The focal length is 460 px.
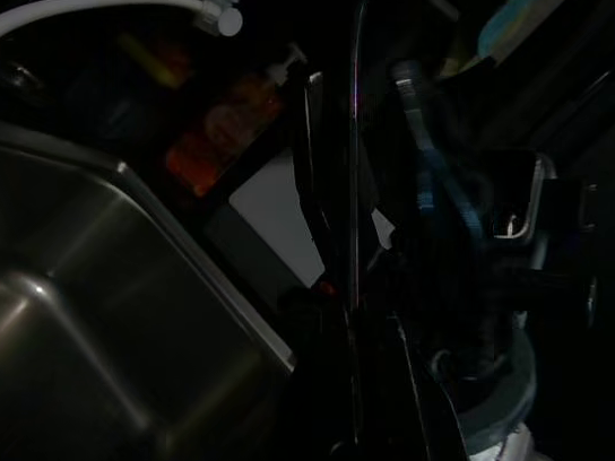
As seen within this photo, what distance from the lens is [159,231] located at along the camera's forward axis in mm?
578

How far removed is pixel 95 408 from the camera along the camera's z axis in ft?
1.74

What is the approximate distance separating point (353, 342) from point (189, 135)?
604 millimetres

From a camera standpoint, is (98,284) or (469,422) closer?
(469,422)

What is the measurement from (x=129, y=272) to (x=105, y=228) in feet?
0.20

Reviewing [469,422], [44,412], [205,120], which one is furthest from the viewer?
[205,120]

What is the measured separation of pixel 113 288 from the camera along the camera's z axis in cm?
57.2

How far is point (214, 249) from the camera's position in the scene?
0.62m

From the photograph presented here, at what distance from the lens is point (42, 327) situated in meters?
0.55

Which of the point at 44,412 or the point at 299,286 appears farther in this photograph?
the point at 299,286

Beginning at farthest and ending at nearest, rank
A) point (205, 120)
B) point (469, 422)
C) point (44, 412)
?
point (205, 120) > point (44, 412) > point (469, 422)

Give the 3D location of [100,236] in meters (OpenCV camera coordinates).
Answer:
(-0.255, 0.008, 0.568)

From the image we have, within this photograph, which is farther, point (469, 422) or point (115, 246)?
point (115, 246)

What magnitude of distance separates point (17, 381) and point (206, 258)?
0.24 meters

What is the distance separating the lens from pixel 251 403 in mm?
540

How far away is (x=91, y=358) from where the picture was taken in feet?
1.83

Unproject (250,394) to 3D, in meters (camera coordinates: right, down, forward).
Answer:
(-0.067, 0.192, 0.541)

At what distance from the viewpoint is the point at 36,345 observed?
53.4 cm

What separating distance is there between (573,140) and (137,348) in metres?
0.70

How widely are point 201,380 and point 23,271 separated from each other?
24.8cm

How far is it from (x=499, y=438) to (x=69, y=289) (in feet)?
1.79

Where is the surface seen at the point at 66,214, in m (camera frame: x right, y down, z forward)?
(-0.286, -0.020, 0.547)

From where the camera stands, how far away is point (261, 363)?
548mm
